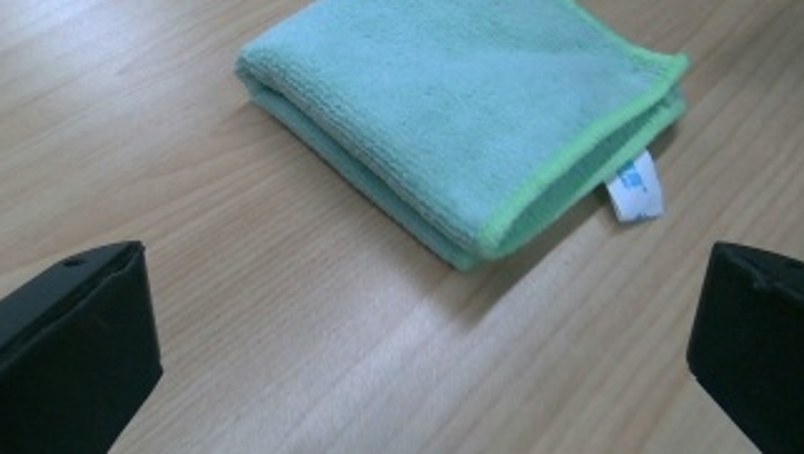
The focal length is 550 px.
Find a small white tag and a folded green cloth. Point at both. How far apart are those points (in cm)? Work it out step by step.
Small white tag: at (637, 189), depth ≈ 18.6 cm
Folded green cloth: at (472, 86), depth ≈ 18.7 cm
Gap in the image plane ≈ 6.7 cm
Depth gap = 18.7 − 18.6 = 0.1 cm
Total distance = √(gap in the image plane² + depth gap²) = √(6.7² + 0.1²) = 6.7 cm
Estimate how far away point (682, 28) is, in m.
0.241
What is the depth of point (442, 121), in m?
0.177
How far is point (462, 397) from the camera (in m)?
0.158
